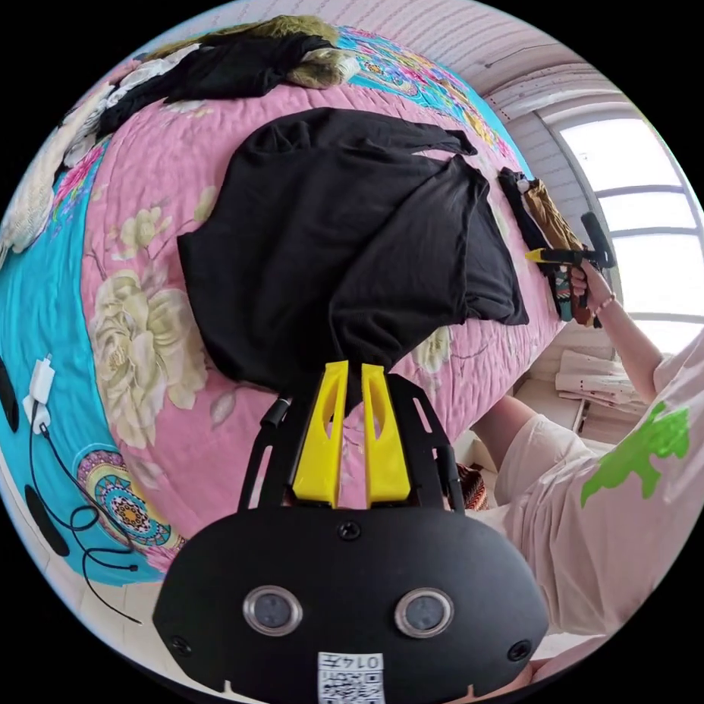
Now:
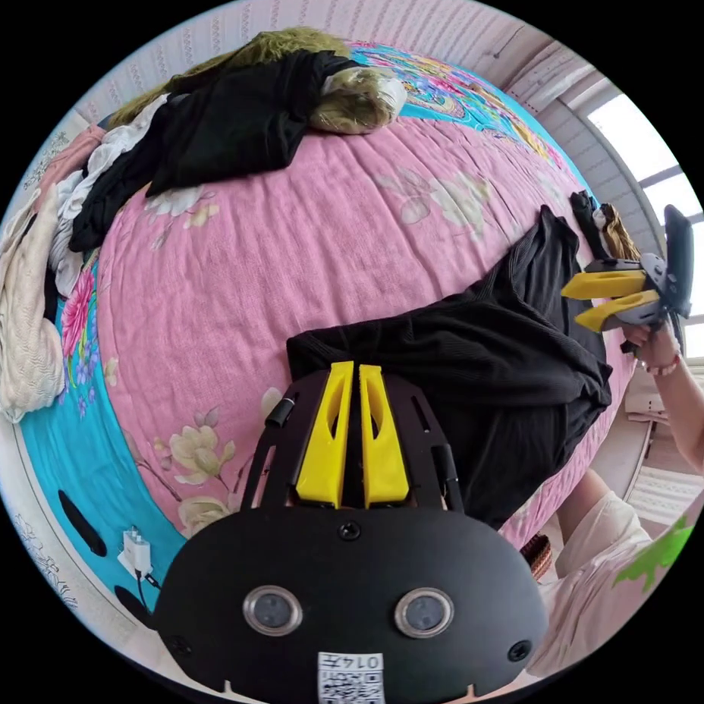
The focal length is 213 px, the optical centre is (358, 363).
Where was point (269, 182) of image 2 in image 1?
[248, 101]
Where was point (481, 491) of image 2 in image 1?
[368, 293]
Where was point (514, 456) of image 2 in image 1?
[403, 279]
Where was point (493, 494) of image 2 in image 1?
[383, 302]
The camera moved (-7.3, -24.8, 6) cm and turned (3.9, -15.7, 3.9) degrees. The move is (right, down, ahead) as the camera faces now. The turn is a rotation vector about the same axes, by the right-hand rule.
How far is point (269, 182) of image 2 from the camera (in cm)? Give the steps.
Match in image 1: (248, 101)
Lens distortion: too large to triangulate
Depth by eye: about 20.3 cm
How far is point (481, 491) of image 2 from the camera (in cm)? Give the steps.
Match in image 1: (368, 293)
Lens distortion: too large to triangulate
Depth by eye: about 21.9 cm
